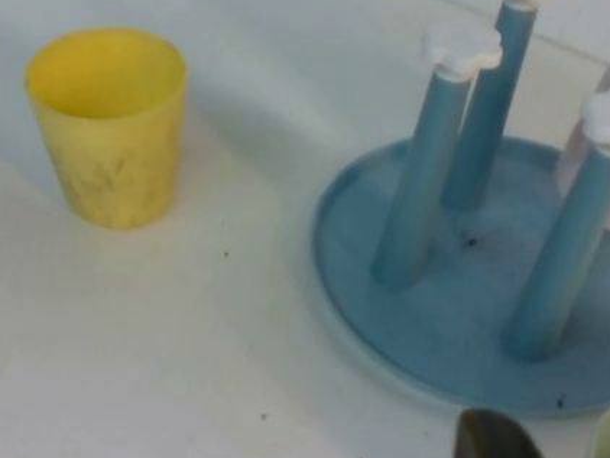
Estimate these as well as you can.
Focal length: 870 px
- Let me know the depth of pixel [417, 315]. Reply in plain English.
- Around 44 centimeters.
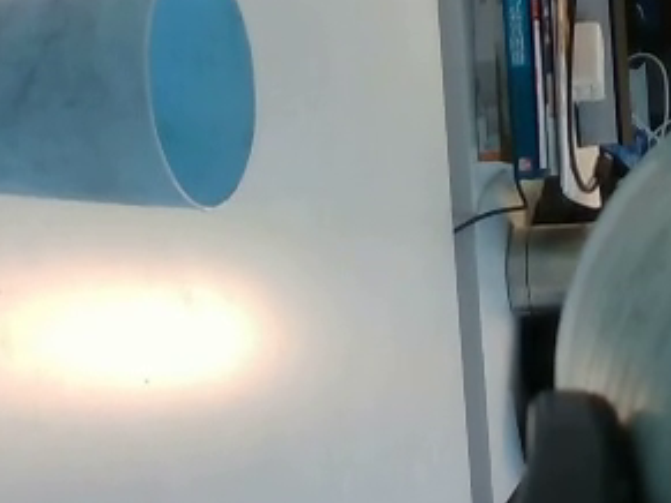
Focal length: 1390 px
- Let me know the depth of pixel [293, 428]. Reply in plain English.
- Around 73 centimeters.
